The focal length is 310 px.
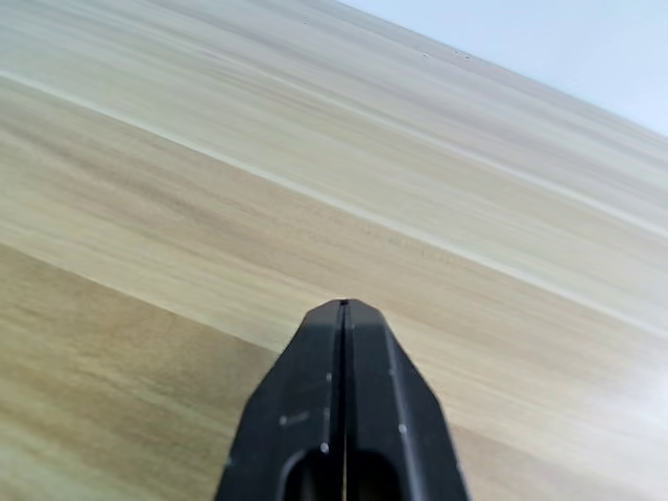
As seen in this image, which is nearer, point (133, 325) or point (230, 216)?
point (133, 325)

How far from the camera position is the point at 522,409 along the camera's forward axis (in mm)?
121

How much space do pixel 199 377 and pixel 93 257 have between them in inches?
2.54

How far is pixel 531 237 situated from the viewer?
0.20 meters

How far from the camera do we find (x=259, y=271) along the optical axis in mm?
134

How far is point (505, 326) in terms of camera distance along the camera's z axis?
5.74 inches

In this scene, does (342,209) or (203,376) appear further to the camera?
(342,209)

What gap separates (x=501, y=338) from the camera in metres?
0.14

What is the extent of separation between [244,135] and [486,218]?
0.514 feet

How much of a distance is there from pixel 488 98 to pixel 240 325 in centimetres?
38.8

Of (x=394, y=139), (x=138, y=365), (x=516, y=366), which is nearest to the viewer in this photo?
(x=138, y=365)

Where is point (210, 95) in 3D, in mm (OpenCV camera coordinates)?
(-84, -116, 207)

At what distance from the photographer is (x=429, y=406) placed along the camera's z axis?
61 millimetres

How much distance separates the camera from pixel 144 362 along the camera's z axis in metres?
0.10

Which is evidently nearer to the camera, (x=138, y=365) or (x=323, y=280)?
(x=138, y=365)

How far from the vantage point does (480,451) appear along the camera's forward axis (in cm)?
10.7

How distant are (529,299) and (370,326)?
4.87 inches

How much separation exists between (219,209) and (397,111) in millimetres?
185

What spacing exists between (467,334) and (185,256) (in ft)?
0.41

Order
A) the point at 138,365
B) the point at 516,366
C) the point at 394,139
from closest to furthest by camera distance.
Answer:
the point at 138,365 < the point at 516,366 < the point at 394,139

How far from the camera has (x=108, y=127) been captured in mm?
164

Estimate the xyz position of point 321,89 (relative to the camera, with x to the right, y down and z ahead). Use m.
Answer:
(-0.014, -0.145, 0.252)

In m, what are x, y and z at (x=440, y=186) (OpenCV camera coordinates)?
(0.067, -0.056, 0.207)
